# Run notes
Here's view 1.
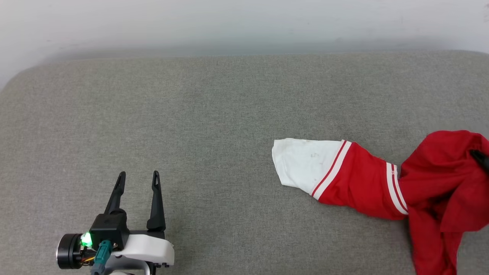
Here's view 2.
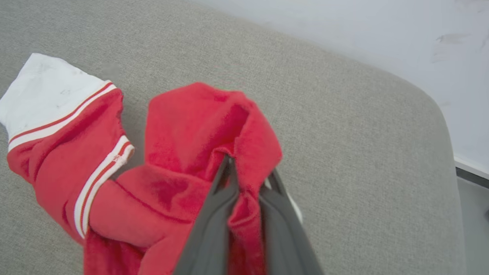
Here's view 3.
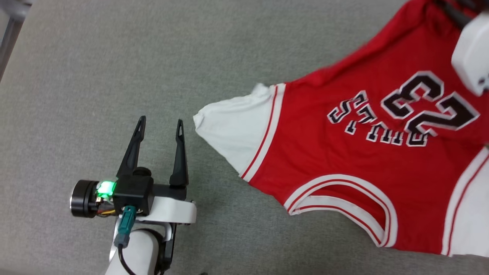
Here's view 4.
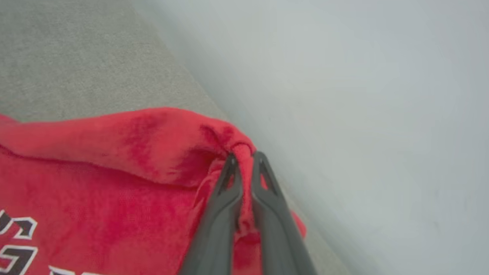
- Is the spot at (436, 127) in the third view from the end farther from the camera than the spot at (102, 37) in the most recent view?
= yes
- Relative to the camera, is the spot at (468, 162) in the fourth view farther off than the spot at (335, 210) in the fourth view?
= no
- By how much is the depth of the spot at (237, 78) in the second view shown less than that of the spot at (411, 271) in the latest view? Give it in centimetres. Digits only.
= 8.8
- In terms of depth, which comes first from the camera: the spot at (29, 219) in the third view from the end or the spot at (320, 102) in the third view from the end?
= spot at (29, 219) in the third view from the end
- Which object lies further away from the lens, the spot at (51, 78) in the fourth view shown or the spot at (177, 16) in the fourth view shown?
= spot at (177, 16) in the fourth view shown
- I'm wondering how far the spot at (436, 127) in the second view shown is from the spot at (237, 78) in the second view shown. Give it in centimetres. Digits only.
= 31.6
